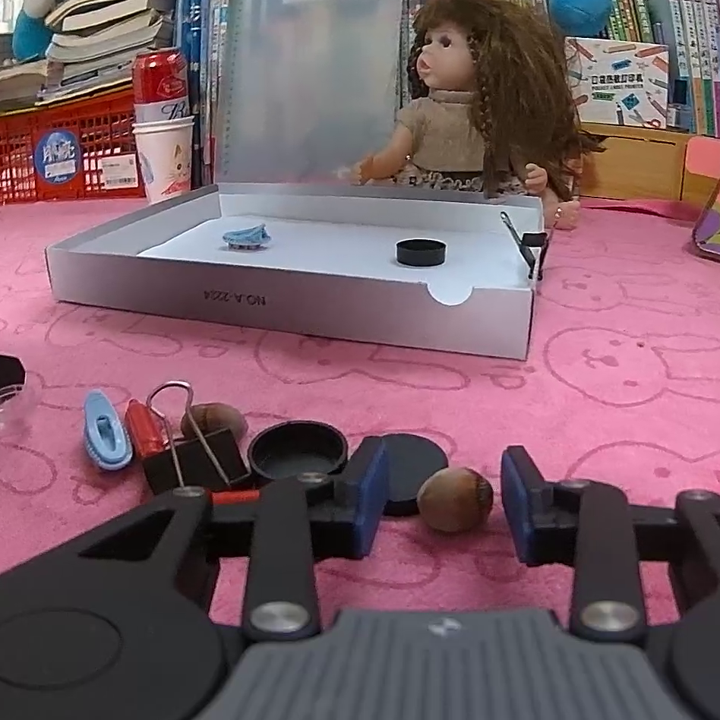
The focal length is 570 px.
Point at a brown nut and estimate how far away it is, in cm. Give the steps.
Position in the image: (456, 498)
Edges: (454, 466), (454, 535)
Size in pixels = 535 - 466 = 69 px
Physical size ≈ 2.0 cm
Depth = focal length × physical size / size in pixels = 570 × 2.0 / 69 = 16.5 cm
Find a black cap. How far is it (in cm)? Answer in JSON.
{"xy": [298, 449], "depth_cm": 18.6}
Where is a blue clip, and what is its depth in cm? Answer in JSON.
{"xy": [106, 430], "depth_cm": 18.2}
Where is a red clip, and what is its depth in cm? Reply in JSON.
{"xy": [144, 428], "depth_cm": 18.1}
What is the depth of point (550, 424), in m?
0.217
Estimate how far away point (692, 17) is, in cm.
52.9
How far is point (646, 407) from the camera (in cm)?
22.8
